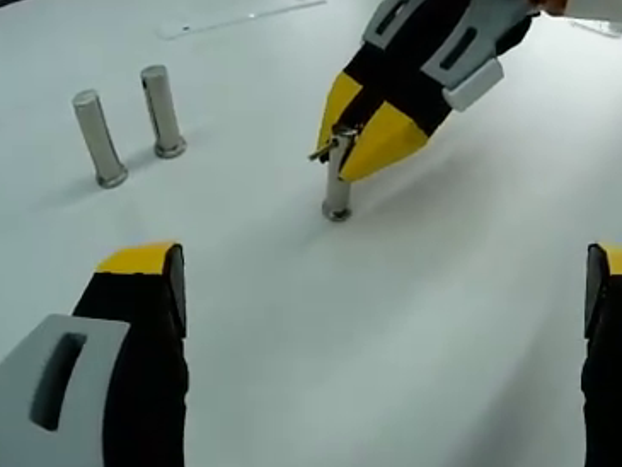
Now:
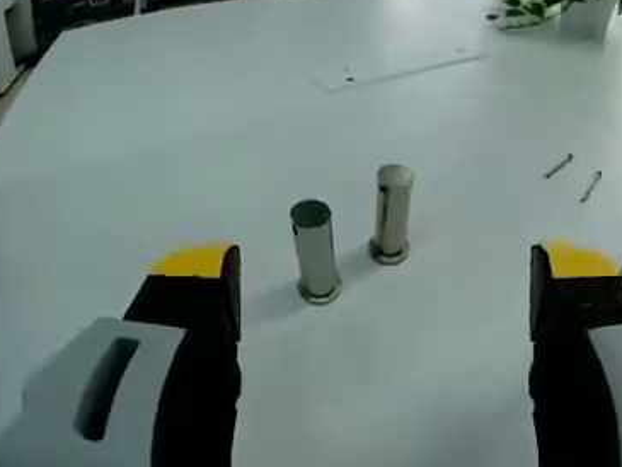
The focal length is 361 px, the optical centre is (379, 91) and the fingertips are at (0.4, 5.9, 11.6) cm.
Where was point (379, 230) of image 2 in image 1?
[157, 134]
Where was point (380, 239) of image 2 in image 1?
[161, 142]
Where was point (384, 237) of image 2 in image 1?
[163, 140]
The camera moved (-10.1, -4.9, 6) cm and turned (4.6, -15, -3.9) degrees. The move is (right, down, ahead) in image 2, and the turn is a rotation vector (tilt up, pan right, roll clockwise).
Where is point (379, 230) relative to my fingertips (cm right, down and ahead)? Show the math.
Match in image 1: (157, 134)
Lens distortion: too large to triangulate
Depth by eye ≈ 20.3 cm
Right of the camera ≈ 0.0 cm
Down from the camera ≈ 8.2 cm
From the fingertips = (right, down, depth) − fingertips = (0.0, 8.2, 20.3) − (0.4, 5.9, 11.6) = (-0.4, 2.3, 8.7) cm
Would the fingertips close on that exact spot? no
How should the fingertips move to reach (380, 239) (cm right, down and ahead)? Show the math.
Match in image 1: (161, 142)
Lens distortion: too large to triangulate
Depth by eye ≈ 20.5 cm
Right of the camera ≈ 0.1 cm
Down from the camera ≈ 8.9 cm
From the fingertips = (right, down, depth) − fingertips = (0.1, 8.9, 20.5) − (0.4, 5.9, 11.6) = (-0.3, 3.0, 8.9) cm
Would the fingertips close on that exact spot? no
